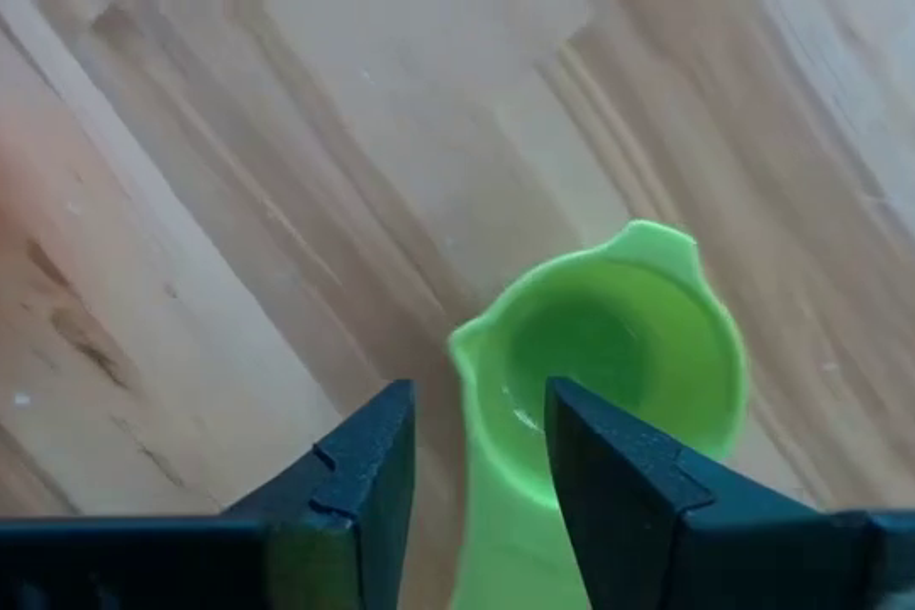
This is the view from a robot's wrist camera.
Input: Tool frame: the green measuring cup's up/down offset from the tool axis?
Output: 0.1 centimetres up
Input: To get my fingers lined up with the green measuring cup, which way and how far do I move sideways?
Output: 3.7 centimetres right
Input: Let me know the depth of the green measuring cup.
Output: 14.6 centimetres
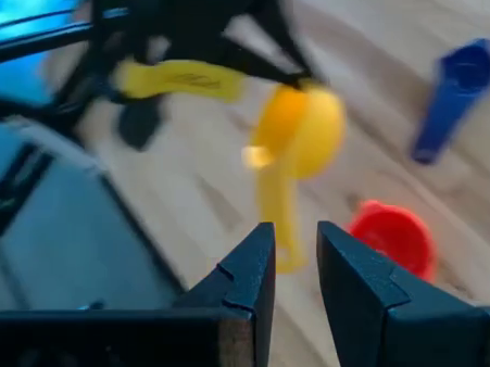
Input: Let me know the depth of the yellow cup.
Output: 21.7 centimetres
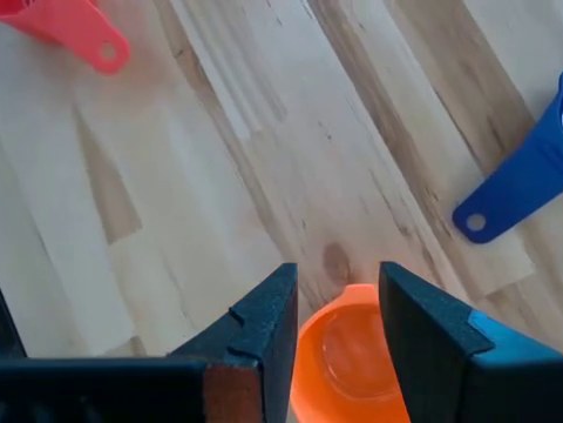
Input: Let me know the depth of the orange cup at (344,383).
Output: 25.0 centimetres
